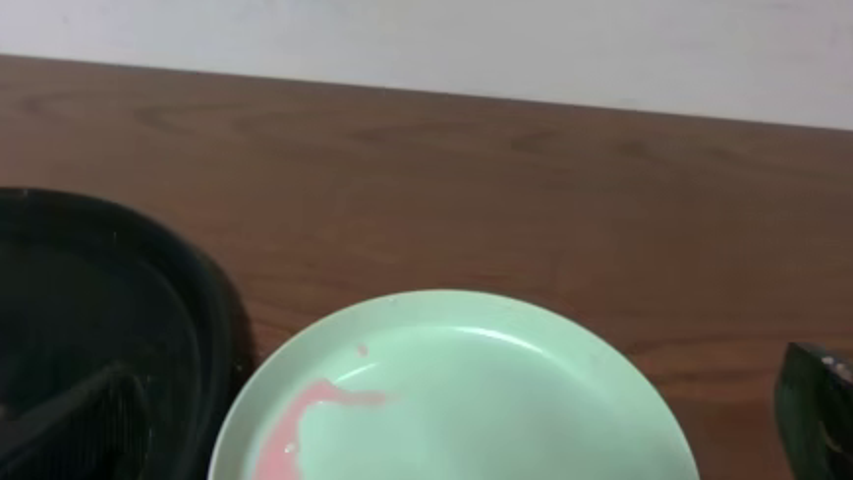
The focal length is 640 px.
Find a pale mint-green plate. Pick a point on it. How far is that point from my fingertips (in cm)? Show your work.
Where the fingertips would meet: pixel (441, 408), depth ≈ 9.5 cm
Pale mint-green plate: pixel (445, 414), depth ≈ 28.8 cm
Forward = object depth - fingertip depth = 28.8 - 9.5 = 19.3 cm
Right of the fingertips ≈ 0.1 cm
Down from the fingertips ≈ 7.4 cm
Total distance = √(forward² + right² + down²) = √(19.3² + 0.1² + 7.4²) = 20.7 cm
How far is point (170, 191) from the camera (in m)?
0.450
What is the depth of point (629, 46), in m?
0.578
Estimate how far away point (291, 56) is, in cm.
62.1
